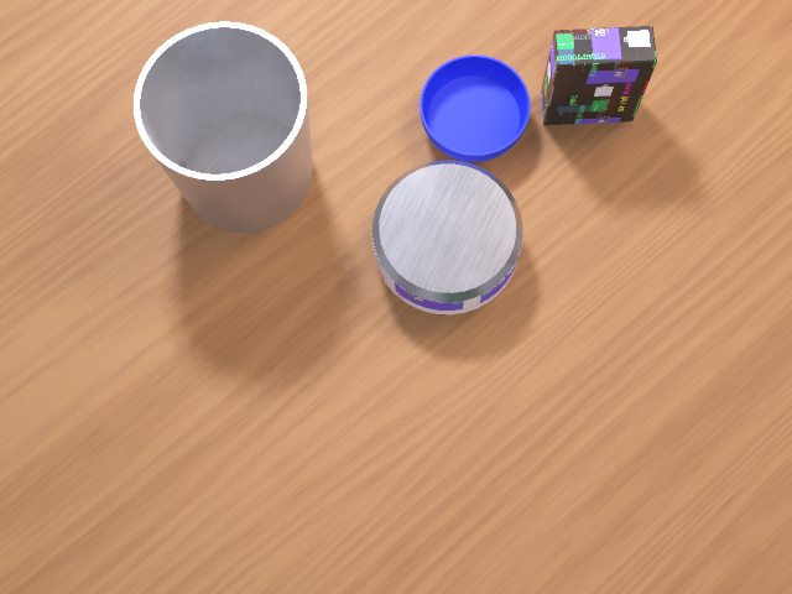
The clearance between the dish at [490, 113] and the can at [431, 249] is 0.8 centimetres.
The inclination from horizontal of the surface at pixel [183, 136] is 86°.
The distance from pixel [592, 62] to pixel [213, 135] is 23.0 centimetres.
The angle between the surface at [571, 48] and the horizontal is 0°.
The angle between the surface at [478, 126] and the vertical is 90°.
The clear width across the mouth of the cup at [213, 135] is 8.4 centimetres.
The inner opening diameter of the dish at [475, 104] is 6.2 centimetres.
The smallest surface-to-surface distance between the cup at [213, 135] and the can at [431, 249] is 4.5 centimetres.
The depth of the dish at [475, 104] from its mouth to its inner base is 1.8 centimetres.
